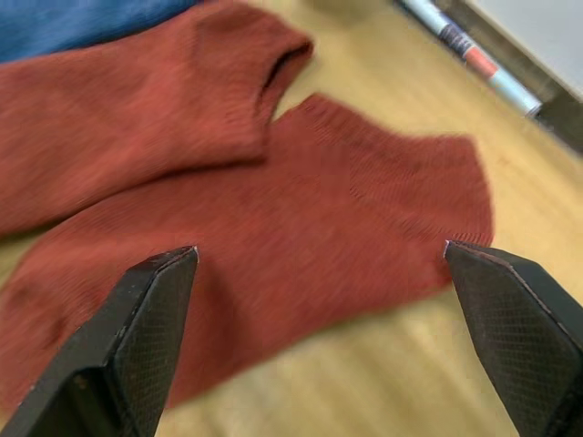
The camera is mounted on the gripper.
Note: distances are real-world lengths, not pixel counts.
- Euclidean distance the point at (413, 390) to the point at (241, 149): 4in.
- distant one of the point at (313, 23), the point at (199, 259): The point at (313, 23).
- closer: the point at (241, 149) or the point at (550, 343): The point at (550, 343).
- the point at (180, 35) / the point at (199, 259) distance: 4in.
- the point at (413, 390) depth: 5in.
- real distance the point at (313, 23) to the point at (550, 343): 7in.
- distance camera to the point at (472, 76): 7in.
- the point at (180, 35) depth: 7in.
